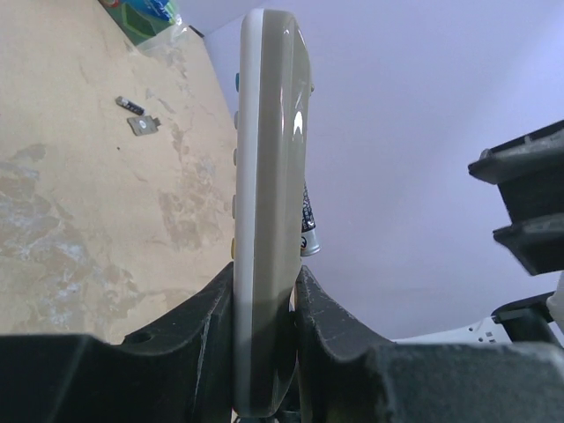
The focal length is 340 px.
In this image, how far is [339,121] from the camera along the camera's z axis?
2.605 ft

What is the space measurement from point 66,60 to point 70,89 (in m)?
0.04

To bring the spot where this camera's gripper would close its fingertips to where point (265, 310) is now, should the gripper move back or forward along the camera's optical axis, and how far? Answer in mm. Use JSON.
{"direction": "back", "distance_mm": 44}

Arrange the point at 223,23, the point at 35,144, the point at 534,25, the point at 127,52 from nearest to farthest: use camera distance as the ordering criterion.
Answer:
the point at 35,144, the point at 127,52, the point at 534,25, the point at 223,23

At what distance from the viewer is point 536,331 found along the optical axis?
0.46m

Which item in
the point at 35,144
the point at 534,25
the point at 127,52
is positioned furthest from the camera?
the point at 534,25

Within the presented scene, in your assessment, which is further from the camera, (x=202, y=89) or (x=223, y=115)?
(x=223, y=115)

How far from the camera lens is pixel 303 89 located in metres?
0.11

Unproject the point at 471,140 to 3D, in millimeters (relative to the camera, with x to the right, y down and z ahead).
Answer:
(390, -157, 724)

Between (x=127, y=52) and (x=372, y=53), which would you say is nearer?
(x=127, y=52)

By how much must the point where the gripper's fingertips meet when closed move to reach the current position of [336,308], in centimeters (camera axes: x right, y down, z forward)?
(2.2, 0.2, -5.3)

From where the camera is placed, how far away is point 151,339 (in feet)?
0.23

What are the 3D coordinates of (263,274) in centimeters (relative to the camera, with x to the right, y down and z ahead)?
(-0.7, 1.8, 10.4)

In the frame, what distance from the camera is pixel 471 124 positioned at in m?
0.72

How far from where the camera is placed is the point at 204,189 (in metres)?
0.56

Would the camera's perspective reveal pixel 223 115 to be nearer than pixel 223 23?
Yes

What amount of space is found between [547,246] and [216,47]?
0.88m

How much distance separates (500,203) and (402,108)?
0.29 metres

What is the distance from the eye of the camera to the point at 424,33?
745 millimetres

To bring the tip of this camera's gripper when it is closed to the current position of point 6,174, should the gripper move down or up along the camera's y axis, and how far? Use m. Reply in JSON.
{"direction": "up", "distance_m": 0.054}

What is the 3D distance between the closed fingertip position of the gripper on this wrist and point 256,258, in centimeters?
4.7

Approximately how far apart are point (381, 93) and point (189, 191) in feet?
1.65

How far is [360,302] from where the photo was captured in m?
0.79

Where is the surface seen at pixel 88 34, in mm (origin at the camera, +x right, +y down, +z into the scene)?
(-242, -218, 413)

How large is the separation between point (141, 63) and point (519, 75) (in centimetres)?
72.3

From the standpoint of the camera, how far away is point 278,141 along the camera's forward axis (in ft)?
0.32

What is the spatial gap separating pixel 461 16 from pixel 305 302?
2.793 ft
